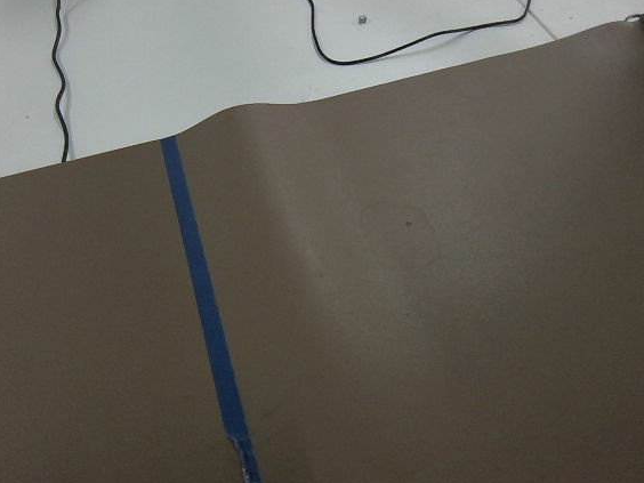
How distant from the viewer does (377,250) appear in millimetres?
297

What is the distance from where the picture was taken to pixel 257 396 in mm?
253

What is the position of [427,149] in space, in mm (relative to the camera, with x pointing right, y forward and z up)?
(67, 338, 59)

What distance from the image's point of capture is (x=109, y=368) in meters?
0.264

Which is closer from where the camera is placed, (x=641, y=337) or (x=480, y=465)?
(x=480, y=465)

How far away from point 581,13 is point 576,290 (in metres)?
0.451

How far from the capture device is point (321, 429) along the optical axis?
244mm

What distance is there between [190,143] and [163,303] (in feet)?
0.377

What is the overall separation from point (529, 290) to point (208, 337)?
169 mm

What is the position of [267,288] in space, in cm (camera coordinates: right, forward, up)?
(-2.9, 28.5, -2.5)

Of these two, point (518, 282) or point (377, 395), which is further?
point (518, 282)

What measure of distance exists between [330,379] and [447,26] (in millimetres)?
466

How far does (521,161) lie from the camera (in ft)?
1.085

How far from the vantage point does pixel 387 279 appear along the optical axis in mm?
286

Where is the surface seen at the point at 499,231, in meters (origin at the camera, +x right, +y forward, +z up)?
(0.101, 0.302, 0.006)

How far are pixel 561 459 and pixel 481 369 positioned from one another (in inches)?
1.98

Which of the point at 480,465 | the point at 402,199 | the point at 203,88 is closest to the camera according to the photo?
the point at 480,465

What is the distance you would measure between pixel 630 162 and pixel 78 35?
556 mm

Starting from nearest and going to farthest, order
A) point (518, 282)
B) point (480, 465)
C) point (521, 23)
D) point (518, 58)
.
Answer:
point (480, 465) → point (518, 282) → point (518, 58) → point (521, 23)

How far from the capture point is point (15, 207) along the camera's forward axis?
1.051 ft

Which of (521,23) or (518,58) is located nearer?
(518,58)

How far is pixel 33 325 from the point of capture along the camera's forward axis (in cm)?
27.7

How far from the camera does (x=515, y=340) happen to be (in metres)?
0.265
